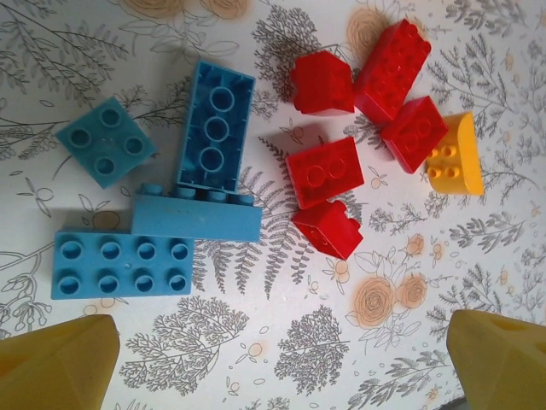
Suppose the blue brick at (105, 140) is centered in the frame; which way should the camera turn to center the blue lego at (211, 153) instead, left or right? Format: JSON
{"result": "right"}

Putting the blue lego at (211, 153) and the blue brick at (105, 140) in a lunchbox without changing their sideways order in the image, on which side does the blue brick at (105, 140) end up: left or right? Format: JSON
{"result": "left"}

